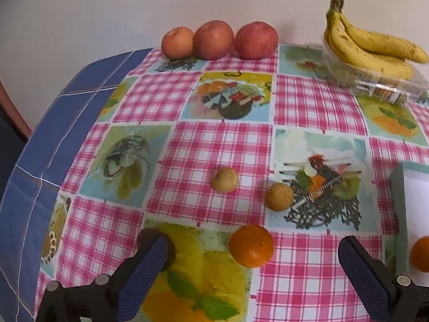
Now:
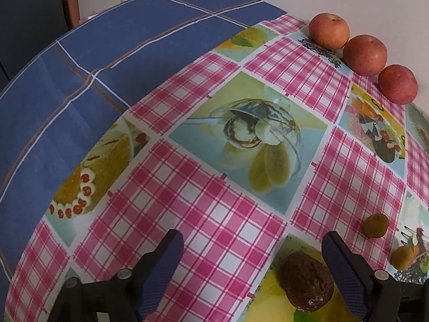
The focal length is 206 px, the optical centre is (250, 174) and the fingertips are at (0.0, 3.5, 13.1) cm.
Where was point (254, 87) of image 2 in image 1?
[119, 132]
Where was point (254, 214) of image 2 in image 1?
[123, 215]
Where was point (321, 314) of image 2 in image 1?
[192, 276]
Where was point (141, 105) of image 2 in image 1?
[65, 183]
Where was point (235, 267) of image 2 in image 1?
[121, 253]
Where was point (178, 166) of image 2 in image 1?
[85, 206]
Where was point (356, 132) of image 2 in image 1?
[199, 114]
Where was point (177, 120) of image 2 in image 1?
[81, 181]
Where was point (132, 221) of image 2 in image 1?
[73, 247]
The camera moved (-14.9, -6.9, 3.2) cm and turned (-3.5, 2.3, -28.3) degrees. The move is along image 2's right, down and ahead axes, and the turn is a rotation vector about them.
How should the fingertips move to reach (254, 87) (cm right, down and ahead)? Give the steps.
Same point in image 1: (119, 132)
Lens distortion: too large to triangulate
Depth by eye: about 20.3 cm
Right of the camera: about 0.4 cm
Down from the camera: about -9.2 cm
From the fingertips = (right, down, depth) - fingertips = (0.4, -9.2, 20.3) - (0.0, 3.5, 13.1) = (0.4, -12.7, 7.2) cm
If I closed now, would that point be between the fingertips? no
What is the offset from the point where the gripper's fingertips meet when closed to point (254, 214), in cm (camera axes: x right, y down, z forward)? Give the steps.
Same point in image 1: (123, 215)
Lens distortion: too large to triangulate
Depth by eye: about 15.2 cm
Right of the camera = (x - centre x) * depth / focal length = (254 - 250) * 15.2 / 206 = 0.3 cm
Down from the camera = (y - centre y) * depth / focal length = (214 - 174) * 15.2 / 206 = 3.0 cm
From the fingertips = (right, down, depth) - fingertips = (0.3, 3.0, 15.2) - (0.0, 3.5, 13.1) = (0.3, -0.5, 2.1) cm
If I closed now, would that point be between the fingertips? no
